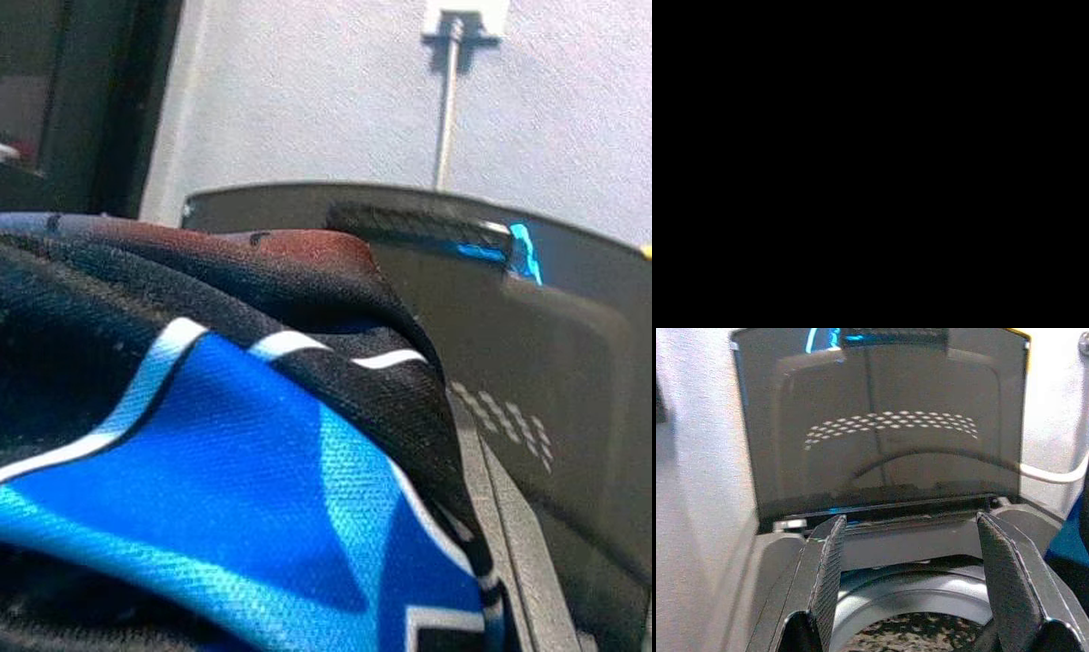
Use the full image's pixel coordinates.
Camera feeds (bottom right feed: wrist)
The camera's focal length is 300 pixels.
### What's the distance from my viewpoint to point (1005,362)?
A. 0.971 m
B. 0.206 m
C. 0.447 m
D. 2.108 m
C

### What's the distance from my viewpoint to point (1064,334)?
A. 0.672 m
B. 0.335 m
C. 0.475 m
A

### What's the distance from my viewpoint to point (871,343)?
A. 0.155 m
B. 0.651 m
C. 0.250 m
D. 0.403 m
D

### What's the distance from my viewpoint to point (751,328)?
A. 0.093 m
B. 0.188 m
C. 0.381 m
C

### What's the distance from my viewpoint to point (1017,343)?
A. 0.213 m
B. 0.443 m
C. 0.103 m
B

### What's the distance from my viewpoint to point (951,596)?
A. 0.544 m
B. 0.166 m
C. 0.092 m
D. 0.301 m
A

